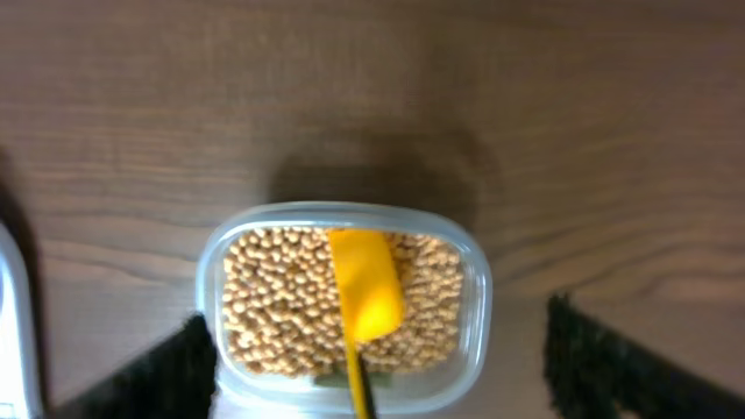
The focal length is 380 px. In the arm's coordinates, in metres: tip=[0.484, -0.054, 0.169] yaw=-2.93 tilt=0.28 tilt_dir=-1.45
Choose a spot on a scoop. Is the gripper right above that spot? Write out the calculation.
Scoop: pixel (370, 297)
Going straight down, the gripper lands at: (364, 239)
Error right in the picture ≈ 0.003 m
Error up in the picture ≈ -0.028 m
Picture right, in the arm's axes = (cos(yaw), sin(yaw)) = (cos(-2.93), sin(-2.93)) = (-0.978, -0.210)
Picture up, in the arm's axes = (-sin(yaw), cos(yaw)) = (0.210, -0.978)
Move = error right * picture right + error up * picture up = 0.003 * (-0.978, -0.210) + (-0.028) * (0.210, -0.978) = (-0.009, 0.027) m
Target = tip + move = (0.484, -0.054) + (-0.009, 0.027) = (0.475, -0.027) m
Length of the move = sqrt((-0.009)^2 + 0.027^2) = 0.028 m
Lined up (within 0.02 m)? 0.028 >= 0.02, so no
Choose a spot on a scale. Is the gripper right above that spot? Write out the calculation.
Scale: pixel (19, 373)
Going straight down, the gripper lands at: (364, 239)
Error right in the picture ≈ -0.247 m
Error up in the picture ≈ -0.111 m
Picture right, in the arm's axes = (cos(yaw), sin(yaw)) = (cos(-2.93), sin(-2.93)) = (-0.978, -0.210)
Picture up, in the arm's axes = (-sin(yaw), cos(yaw)) = (0.210, -0.978)
Move = error right * picture right + error up * picture up = -0.247 * (-0.978, -0.210) + (-0.111) * (0.210, -0.978) = (0.218, 0.160) m
Target = tip + move = (0.484, -0.054) + (0.218, 0.160) = (0.702, 0.106) m
Length of the move = sqrt(0.218^2 + 0.160^2) = 0.270 m
Lined up (within 0.02 m)? 0.270 >= 0.02, so no
